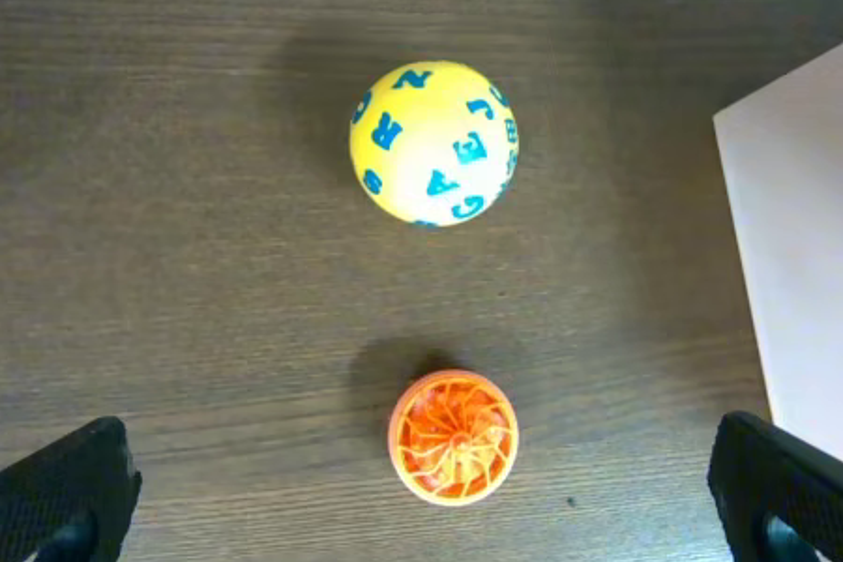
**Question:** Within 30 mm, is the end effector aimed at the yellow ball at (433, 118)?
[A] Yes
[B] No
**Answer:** [A]

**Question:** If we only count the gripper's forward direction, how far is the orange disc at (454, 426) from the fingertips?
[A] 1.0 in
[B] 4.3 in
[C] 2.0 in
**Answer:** [B]

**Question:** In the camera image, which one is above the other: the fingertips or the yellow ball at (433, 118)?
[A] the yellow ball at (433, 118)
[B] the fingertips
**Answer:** [A]

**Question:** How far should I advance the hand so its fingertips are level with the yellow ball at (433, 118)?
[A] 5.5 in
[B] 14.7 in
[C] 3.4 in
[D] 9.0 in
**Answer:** [A]

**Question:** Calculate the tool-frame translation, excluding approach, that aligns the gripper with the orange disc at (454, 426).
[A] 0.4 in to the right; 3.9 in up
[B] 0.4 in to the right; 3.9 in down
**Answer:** [B]

